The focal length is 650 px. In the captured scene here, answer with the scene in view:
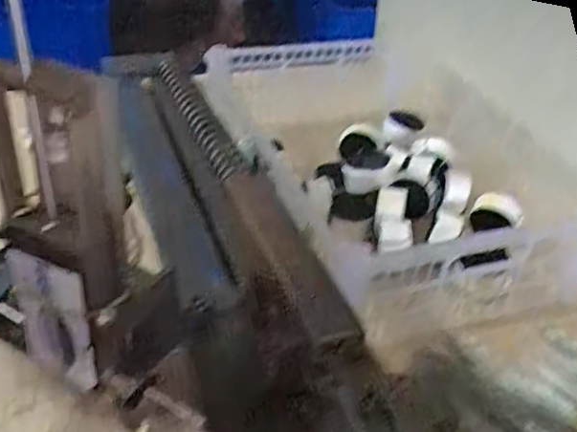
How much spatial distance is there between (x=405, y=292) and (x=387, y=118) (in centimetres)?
31.4

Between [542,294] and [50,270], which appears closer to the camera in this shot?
[50,270]

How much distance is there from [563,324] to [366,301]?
210mm

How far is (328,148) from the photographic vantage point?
857mm

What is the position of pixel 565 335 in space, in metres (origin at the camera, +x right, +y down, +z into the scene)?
(0.252, 0.109, 0.592)

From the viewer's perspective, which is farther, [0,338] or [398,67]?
[398,67]

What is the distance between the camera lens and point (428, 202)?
641mm

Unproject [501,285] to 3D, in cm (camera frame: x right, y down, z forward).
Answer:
(18.1, 5.9, 55.3)

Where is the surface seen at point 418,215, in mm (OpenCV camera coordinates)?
(126, -1, 631)

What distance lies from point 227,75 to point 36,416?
420 mm

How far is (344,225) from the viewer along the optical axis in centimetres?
63.2

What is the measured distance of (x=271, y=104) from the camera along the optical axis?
0.79 meters

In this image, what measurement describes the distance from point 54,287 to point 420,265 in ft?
0.87

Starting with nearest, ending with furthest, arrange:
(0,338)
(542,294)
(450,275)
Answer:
(0,338) < (450,275) < (542,294)

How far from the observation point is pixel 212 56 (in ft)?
2.27

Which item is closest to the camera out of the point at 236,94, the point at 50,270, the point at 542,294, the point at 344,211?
the point at 50,270

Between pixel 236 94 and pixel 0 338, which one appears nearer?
pixel 0 338

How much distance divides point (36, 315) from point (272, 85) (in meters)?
0.45

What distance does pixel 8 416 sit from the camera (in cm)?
46.7

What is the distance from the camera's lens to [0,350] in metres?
0.46

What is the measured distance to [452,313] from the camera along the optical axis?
1.794 feet

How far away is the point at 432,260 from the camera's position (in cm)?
48.8

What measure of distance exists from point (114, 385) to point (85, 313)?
67 mm
